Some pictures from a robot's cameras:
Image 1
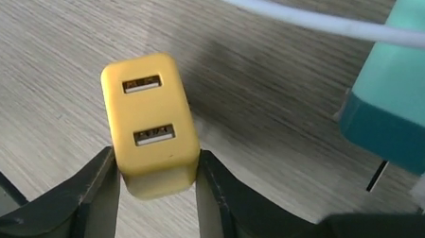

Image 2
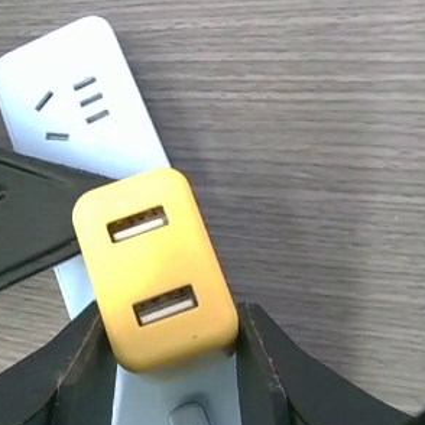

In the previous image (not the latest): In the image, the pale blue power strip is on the right.
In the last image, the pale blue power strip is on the left.
